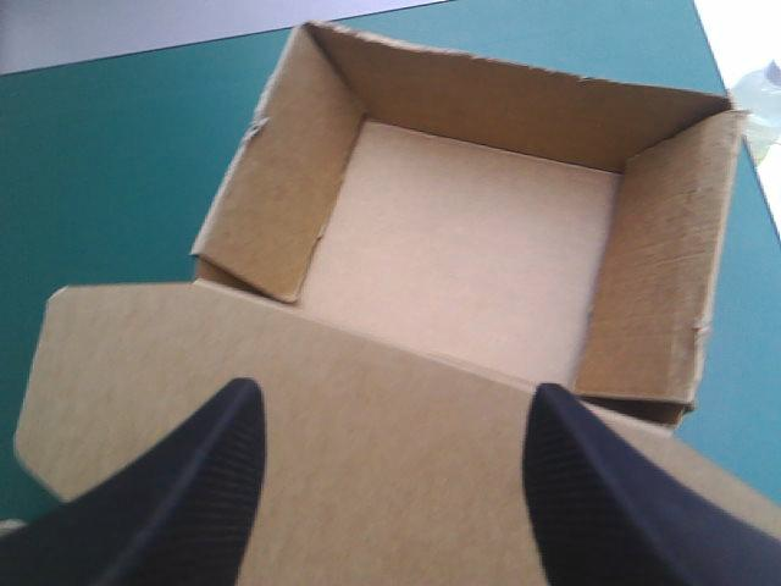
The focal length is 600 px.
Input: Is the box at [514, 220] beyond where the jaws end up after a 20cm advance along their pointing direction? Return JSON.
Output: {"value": true}
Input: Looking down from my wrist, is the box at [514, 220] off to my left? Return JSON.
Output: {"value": false}
